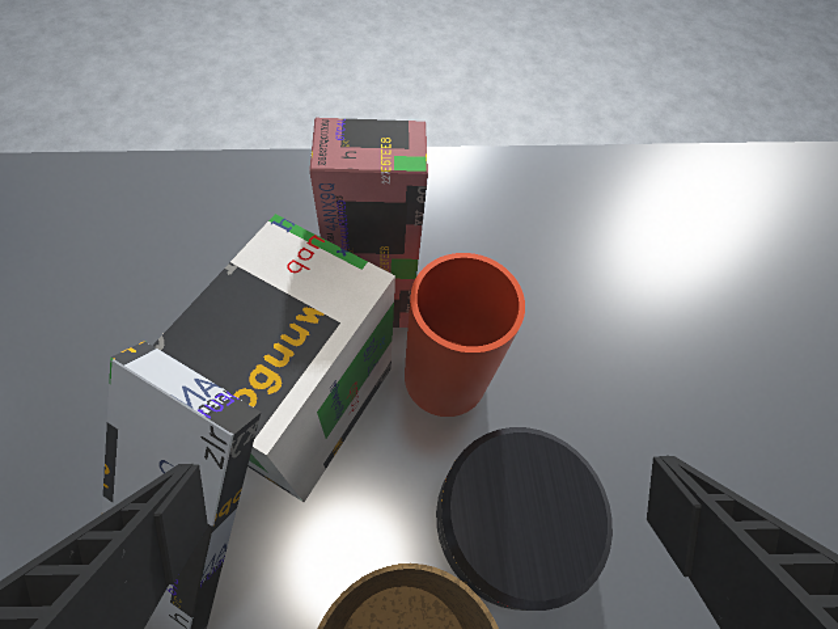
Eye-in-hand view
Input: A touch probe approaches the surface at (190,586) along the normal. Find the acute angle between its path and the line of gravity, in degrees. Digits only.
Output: 56
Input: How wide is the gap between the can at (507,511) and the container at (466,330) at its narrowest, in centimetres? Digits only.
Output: 2.1
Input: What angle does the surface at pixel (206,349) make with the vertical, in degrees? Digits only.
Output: 90
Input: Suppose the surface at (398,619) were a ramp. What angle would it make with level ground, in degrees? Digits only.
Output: 0
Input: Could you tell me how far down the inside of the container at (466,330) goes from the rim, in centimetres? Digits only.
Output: 9.0
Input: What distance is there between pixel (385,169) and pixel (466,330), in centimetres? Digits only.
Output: 12.7
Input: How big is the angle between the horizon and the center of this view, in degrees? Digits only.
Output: 61
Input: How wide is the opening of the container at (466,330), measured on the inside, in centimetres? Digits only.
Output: 4.7
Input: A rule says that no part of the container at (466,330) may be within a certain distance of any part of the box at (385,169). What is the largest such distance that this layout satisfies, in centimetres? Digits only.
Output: 1.3
